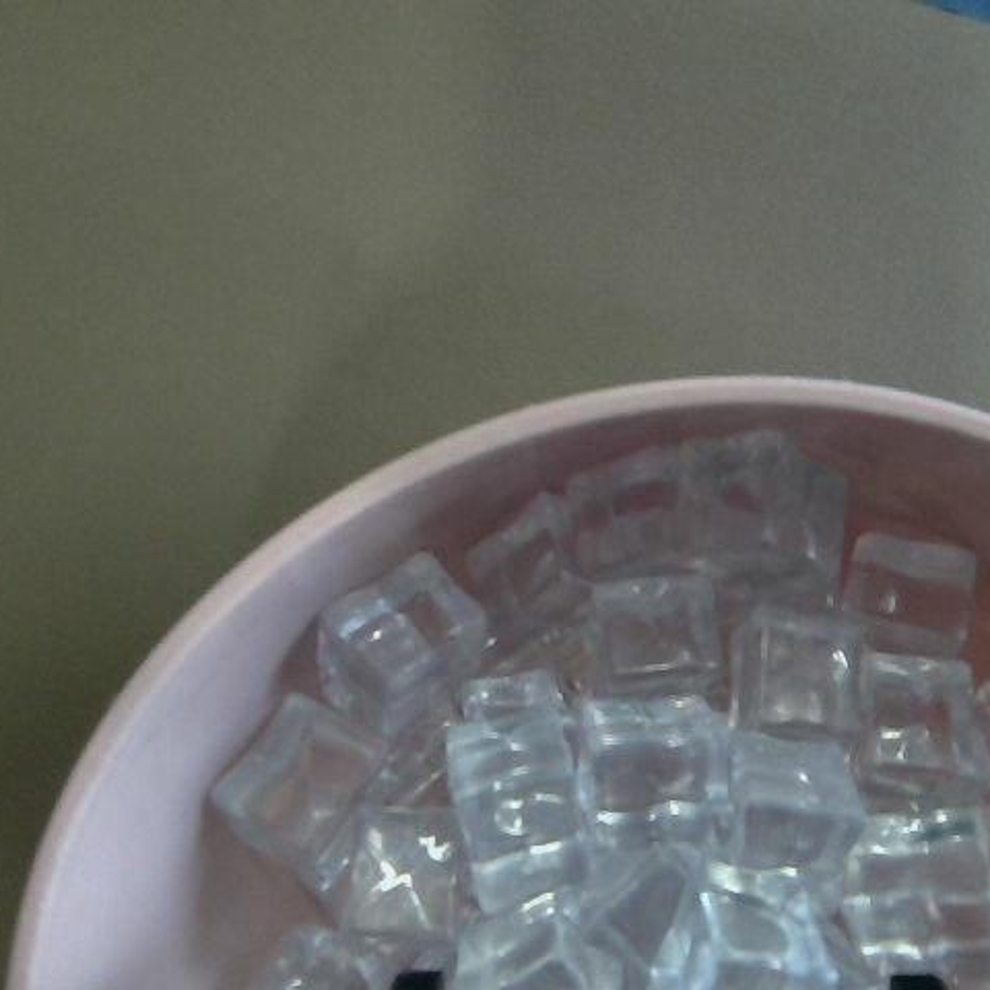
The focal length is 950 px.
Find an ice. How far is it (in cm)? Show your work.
Location: (906, 586)
Opposite edges: (846, 585), (970, 607)
Span in the image = sqrt((970 - 846)^2 + (607 - 585)^2) = 126 px
Physical span: about 2.3 cm
Depth = focal length * physical span / span in the image = 950 * 2.3 / 126 = 17.3 cm
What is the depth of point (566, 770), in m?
0.166
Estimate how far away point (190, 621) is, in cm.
12.2
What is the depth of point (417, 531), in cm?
16.9
